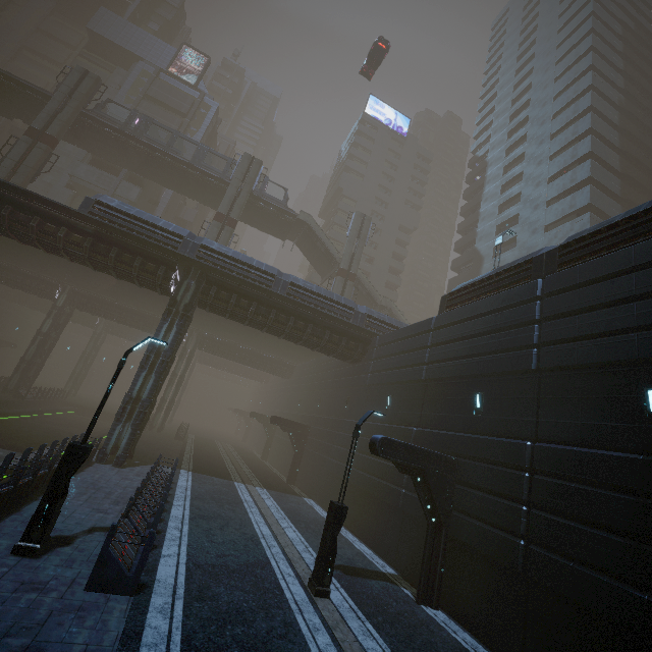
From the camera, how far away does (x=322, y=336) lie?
22812 millimetres

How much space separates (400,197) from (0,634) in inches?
2626

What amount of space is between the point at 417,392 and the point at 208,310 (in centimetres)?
1426

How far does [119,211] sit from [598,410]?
23836 millimetres

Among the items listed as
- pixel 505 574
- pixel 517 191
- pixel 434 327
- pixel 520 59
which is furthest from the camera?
pixel 520 59

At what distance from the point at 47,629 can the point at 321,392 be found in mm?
24964

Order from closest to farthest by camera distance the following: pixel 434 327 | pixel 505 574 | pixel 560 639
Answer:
pixel 560 639
pixel 505 574
pixel 434 327

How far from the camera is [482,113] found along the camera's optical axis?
50906mm

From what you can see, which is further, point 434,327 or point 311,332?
point 311,332

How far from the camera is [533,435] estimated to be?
1048 cm

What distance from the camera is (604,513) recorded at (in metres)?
7.95

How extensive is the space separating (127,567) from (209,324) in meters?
28.4

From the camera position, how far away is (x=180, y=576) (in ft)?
28.1

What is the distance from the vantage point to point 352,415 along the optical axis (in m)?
22.7

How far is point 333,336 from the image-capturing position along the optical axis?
75.0ft

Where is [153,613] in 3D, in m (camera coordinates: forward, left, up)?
(6.84, 3.63, -6.04)

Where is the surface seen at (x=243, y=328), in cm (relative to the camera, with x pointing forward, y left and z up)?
(3198, 805, -25)

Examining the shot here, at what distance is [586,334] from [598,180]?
2853cm

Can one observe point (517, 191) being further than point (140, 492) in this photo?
Yes

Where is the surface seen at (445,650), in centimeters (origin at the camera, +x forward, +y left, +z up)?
(870, -319, -865)

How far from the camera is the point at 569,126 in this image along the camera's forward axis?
3309 centimetres

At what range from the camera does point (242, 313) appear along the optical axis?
21.4 metres

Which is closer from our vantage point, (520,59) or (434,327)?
(434,327)
